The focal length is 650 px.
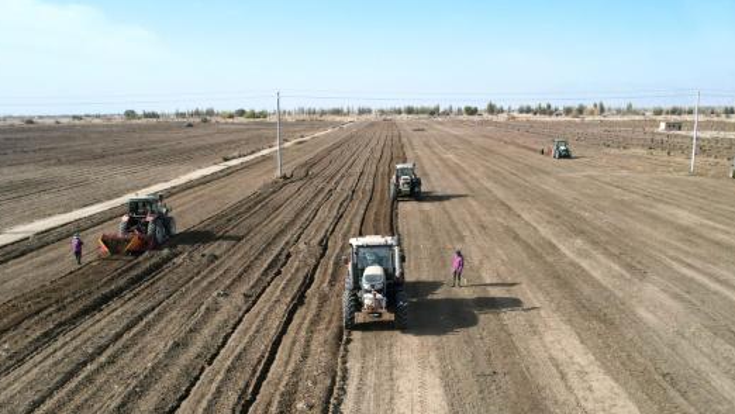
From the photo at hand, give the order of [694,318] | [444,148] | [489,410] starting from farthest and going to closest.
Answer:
1. [444,148]
2. [694,318]
3. [489,410]

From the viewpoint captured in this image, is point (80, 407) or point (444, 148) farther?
point (444, 148)

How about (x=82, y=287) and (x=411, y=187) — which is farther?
(x=411, y=187)

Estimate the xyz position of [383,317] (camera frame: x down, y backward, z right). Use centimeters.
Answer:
(270, -1568, 40)

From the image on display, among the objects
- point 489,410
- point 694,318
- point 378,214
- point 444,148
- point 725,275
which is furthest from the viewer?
point 444,148

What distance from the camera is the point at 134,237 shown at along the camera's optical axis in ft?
77.1

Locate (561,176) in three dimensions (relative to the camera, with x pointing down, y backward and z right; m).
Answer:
(-2.17, -47.47, 14.14)

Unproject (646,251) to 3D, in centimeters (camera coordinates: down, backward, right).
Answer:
(169, -2429, 1053)

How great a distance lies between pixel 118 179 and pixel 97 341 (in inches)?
1429

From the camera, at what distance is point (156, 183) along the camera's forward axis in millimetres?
46377

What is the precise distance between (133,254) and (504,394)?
16.1 meters

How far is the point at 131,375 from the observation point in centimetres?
1302

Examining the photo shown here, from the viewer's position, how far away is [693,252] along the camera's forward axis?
2405cm

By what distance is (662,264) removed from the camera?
22383mm

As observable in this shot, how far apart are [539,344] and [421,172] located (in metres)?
36.5

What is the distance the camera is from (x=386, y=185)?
4284cm

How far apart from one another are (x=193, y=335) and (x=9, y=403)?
169 inches

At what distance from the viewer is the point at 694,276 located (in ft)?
68.0

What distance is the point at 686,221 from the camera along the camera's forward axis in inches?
1190

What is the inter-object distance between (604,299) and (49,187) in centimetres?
3764

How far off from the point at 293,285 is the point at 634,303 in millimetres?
9862

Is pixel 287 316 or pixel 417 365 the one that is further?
pixel 287 316

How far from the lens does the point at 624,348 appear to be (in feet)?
47.9
